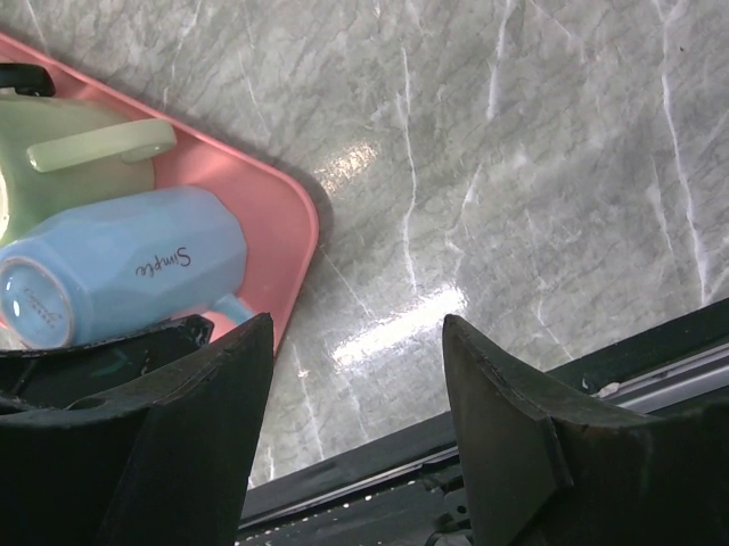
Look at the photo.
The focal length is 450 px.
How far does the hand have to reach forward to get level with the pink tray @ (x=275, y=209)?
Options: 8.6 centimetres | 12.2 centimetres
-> 12.2 centimetres
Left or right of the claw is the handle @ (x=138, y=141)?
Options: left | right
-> left
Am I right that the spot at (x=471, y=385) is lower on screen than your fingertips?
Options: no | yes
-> yes
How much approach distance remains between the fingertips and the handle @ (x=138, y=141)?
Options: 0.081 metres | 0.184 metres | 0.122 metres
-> 0.122 metres
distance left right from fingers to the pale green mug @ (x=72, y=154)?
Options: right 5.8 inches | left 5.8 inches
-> left 5.8 inches
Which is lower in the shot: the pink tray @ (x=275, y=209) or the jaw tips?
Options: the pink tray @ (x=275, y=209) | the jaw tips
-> the jaw tips
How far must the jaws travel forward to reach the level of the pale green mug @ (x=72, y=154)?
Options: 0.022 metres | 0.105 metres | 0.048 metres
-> 0.105 metres
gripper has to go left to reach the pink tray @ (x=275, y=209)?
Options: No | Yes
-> Yes
